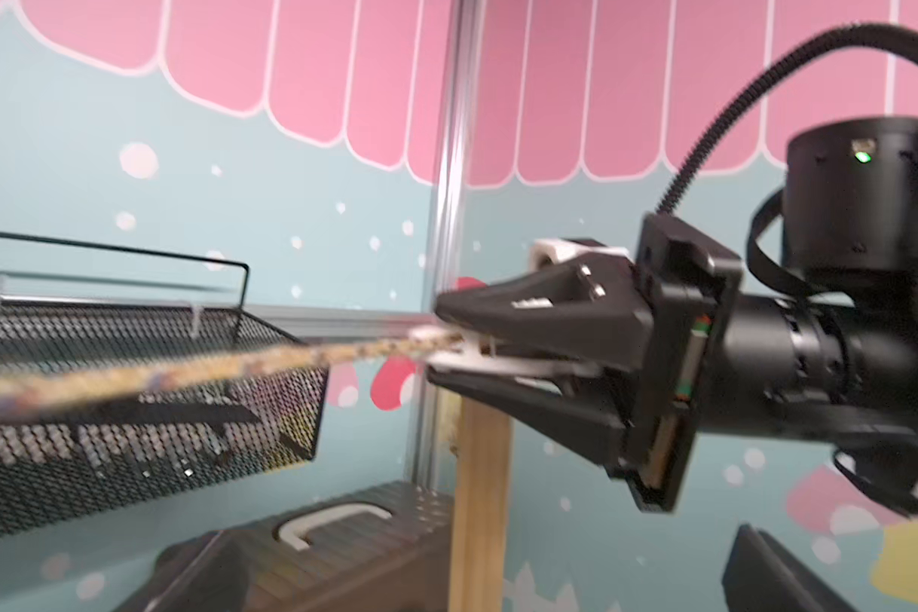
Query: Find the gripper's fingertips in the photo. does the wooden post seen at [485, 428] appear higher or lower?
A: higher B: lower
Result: A
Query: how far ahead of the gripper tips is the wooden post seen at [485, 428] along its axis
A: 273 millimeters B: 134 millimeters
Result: B
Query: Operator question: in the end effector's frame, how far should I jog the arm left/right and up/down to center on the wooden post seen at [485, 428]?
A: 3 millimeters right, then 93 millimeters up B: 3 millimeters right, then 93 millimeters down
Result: B
